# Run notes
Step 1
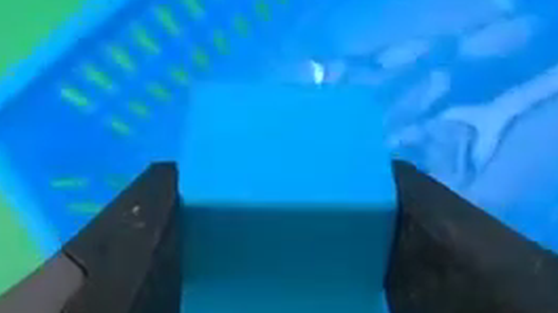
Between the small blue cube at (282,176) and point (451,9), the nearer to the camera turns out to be the small blue cube at (282,176).
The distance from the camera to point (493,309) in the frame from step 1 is 71mm.
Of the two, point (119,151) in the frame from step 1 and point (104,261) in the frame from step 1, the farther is point (119,151) in the frame from step 1.
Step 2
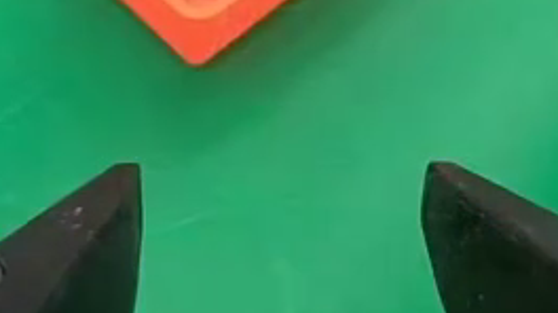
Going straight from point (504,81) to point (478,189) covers 197mm.
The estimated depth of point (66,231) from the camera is 80mm.
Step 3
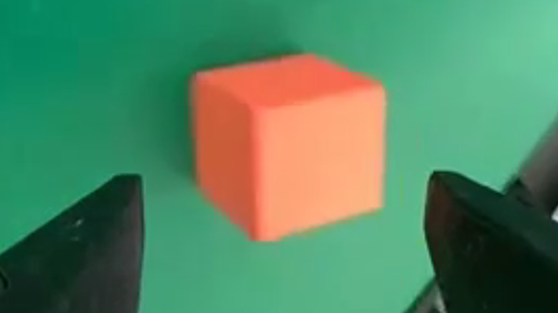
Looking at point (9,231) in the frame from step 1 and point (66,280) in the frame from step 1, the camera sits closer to point (66,280) in the frame from step 1.
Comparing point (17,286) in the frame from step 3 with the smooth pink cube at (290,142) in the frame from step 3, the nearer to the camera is point (17,286) in the frame from step 3.
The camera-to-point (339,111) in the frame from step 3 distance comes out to 140mm.
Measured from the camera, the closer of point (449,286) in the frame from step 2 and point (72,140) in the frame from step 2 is point (449,286) in the frame from step 2.
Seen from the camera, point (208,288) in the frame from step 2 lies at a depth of 229mm.
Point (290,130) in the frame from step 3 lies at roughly 135mm from the camera.
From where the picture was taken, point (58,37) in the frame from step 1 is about 148mm away.
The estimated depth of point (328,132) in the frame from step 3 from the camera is 141mm.
